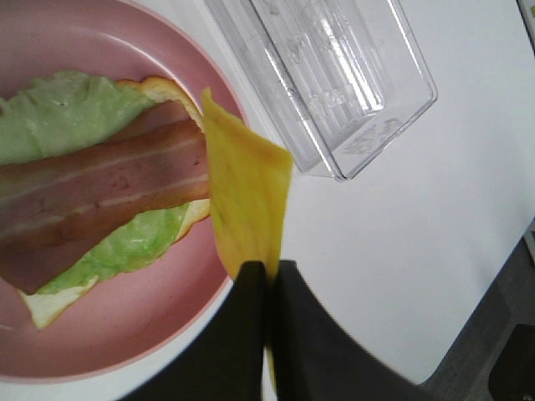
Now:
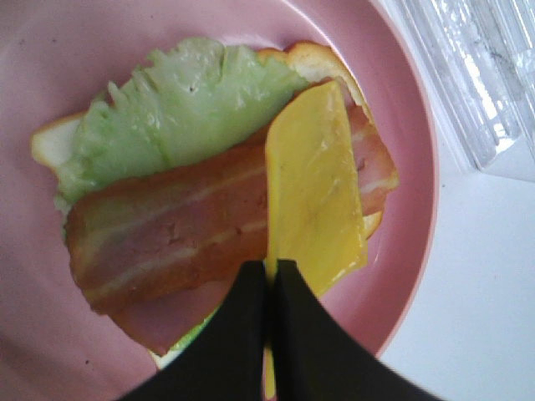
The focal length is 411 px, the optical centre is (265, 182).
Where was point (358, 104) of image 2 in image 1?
[193, 118]
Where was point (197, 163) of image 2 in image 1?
[65, 155]
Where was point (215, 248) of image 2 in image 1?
[77, 217]
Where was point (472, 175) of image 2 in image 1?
[300, 181]
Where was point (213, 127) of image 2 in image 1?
[78, 131]
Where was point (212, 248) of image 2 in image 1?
[75, 217]
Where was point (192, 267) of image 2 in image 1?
[58, 230]
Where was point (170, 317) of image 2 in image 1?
[39, 266]
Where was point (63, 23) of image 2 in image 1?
out of view
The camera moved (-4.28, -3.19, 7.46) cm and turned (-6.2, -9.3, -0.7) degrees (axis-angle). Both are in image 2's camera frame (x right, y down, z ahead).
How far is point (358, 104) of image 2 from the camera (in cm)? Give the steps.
In image 1: (193, 118)
Lens distortion: small
With the camera's turn undone = (193, 118) rotated by (6.2, 9.3, 0.7) degrees = (261, 72)
Shift in x = 261 − 358 = -97 px
Pixels from centre = 261 − 265 = -4 px
Depth = (focal length × move right − pixels from centre × move ahead) / shift = (411 × (-4.28) − (-4) × 7.46) / (-97) = (-1759.08 − (-29.84)) / (-97) = -1729.24 / (-97) = 17.8 cm
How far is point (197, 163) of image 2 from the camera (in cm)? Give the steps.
In image 1: (65, 155)
Lens distortion: small
With the camera's turn undone = (65, 155) rotated by (6.2, 9.3, 0.7) degrees = (141, 111)
Shift in x = 141 − 197 = -56 px
Pixels from centre = 141 − 265 = -124 px
Depth = (focal length × move right − pixels from centre × move ahead) / shift = (411 × (-4.28) − (-124) × 7.46) / (-56) = (-1759.08 − (-925.04)) / (-56) = -834.04 / (-56) = 14.9 cm
